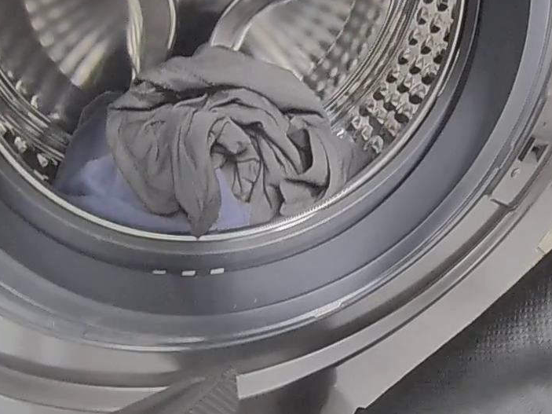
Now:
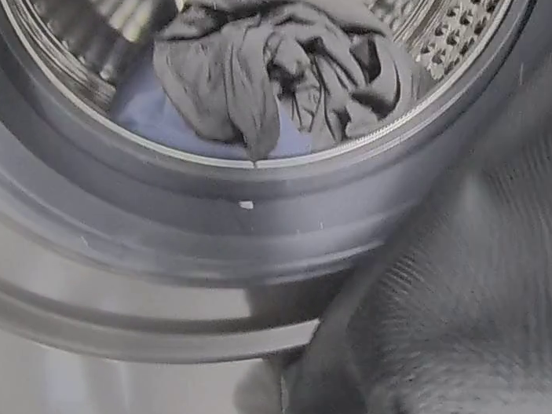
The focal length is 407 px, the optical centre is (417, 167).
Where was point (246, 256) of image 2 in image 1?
[189, 330]
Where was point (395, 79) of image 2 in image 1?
[326, 167]
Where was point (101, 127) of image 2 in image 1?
[61, 210]
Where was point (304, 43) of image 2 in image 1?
[245, 126]
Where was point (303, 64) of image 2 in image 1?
[244, 143]
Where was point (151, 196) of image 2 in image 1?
[106, 275]
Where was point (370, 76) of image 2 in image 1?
[304, 161]
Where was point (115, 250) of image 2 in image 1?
[78, 327]
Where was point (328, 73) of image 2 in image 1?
[267, 151]
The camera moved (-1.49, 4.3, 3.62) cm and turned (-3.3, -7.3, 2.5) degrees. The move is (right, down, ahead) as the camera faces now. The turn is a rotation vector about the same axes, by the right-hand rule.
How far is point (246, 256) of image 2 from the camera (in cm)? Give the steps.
Match in image 1: (189, 330)
Lens distortion: too large to triangulate
Estimated depth ≈ 19.6 cm
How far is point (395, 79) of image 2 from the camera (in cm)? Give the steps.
Match in image 1: (326, 167)
Lens distortion: small
Corrected for the turn = (326, 167) rotated by (3.3, 7.3, -2.5) degrees = (379, 147)
Shift in y = 147 - 79 = 68 px
Pixels from centre = 147 - 167 = -20 px
Depth = (focal length · move down - pixels from centre · move ahead) / shift = (407 · 4.3 - (-20) · 3.62) / 68 = (1750.1 - (-72.4)) / 68 = 1822.5 / 68 = 26.8 cm
